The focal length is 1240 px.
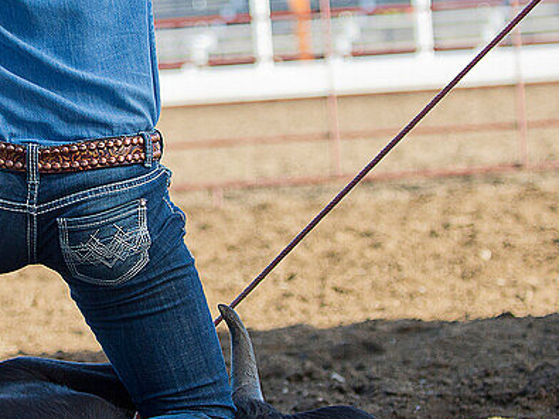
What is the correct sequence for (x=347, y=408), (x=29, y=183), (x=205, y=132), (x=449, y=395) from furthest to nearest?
(x=205, y=132) > (x=449, y=395) > (x=347, y=408) > (x=29, y=183)

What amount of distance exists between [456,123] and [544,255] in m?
4.36

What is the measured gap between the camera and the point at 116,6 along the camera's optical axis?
1.94m

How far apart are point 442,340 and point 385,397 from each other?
59 centimetres

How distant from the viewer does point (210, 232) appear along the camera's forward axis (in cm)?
573

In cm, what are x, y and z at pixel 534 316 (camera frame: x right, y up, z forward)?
(77, -33, 398)

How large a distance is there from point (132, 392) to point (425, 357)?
1.55 m

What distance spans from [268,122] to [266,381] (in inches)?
255

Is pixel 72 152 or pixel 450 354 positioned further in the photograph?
pixel 450 354

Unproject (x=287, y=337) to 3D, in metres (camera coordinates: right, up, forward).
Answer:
(0.02, -0.39, 3.83)

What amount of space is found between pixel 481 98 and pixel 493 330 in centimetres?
689

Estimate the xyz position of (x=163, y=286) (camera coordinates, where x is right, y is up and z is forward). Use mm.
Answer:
(-187, -124, 2002)

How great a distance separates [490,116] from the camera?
9499 mm

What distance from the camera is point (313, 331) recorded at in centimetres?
389

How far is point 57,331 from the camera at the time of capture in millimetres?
4084

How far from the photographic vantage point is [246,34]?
12.8 metres

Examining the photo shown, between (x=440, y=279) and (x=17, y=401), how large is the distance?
2.62 metres

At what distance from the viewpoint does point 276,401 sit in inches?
123

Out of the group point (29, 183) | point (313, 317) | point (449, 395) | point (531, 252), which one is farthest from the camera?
point (531, 252)

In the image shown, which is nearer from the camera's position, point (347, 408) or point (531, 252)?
point (347, 408)

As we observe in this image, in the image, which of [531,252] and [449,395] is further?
[531,252]

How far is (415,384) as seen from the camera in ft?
10.8

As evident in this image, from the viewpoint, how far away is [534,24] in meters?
11.9
